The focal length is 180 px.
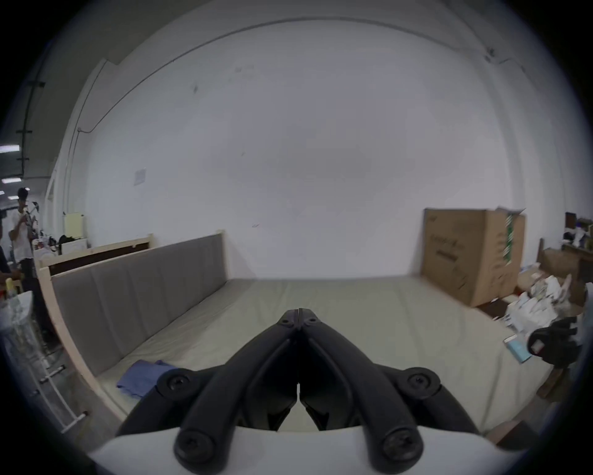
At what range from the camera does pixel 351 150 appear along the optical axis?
1.11m

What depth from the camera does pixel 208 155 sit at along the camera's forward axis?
1222 mm

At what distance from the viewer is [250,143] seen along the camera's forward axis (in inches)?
46.48

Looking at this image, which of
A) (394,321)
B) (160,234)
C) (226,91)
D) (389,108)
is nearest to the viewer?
(394,321)

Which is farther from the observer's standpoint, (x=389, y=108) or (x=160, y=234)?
(x=160, y=234)

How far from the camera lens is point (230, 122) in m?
1.17

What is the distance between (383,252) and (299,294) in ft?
2.24

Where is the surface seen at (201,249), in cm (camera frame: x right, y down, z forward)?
(-57.9, 6.8, 96.6)

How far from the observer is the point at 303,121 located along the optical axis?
3.659 ft

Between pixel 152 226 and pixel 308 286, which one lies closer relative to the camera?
pixel 308 286

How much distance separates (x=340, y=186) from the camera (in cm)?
115.6

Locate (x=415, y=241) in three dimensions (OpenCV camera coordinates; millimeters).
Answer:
(900, 21, 1137)

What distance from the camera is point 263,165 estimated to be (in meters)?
1.19

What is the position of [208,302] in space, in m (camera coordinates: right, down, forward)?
(-0.508, 0.369, 0.890)

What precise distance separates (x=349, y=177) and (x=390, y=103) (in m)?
0.77

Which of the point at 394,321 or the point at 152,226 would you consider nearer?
the point at 394,321

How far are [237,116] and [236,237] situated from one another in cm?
98.9

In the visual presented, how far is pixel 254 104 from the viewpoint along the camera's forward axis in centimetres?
113.0

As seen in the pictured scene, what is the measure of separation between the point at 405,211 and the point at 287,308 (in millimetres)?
1046

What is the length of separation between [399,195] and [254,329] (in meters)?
1.24

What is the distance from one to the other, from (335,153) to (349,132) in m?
0.20

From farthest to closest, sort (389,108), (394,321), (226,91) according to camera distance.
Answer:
(226,91), (389,108), (394,321)

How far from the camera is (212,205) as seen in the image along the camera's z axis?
1.27 metres
